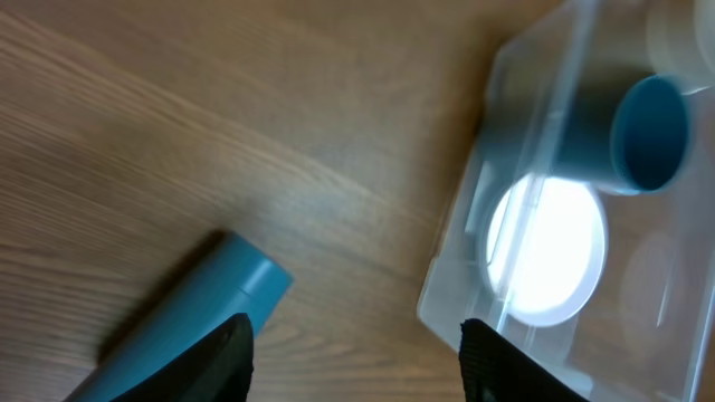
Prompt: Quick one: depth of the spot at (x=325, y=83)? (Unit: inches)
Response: I'd estimate 14.3in.

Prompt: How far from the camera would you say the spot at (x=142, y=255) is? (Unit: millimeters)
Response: Depth: 309mm.

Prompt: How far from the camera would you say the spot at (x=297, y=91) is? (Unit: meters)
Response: 0.353m from the camera.

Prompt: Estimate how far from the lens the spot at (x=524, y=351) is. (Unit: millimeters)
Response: The depth is 459mm.

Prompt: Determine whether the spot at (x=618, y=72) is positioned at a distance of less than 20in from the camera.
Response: yes

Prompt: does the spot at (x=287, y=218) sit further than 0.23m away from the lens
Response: yes

